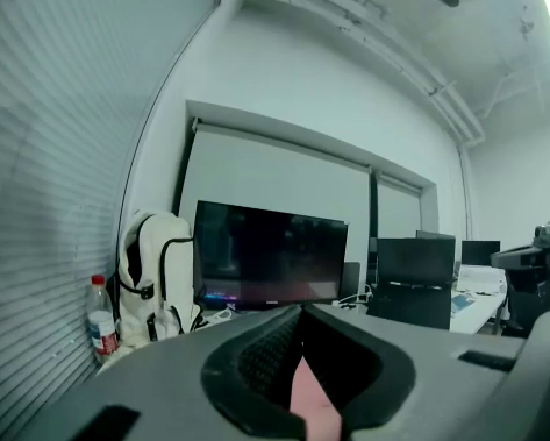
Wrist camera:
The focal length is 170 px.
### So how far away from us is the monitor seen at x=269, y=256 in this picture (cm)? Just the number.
66

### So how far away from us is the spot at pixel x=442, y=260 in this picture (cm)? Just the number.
55

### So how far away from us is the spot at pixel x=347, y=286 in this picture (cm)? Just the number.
90

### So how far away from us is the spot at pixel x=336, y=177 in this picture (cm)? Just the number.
118

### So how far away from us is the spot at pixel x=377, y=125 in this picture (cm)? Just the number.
118

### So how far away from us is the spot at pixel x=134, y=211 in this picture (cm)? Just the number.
54

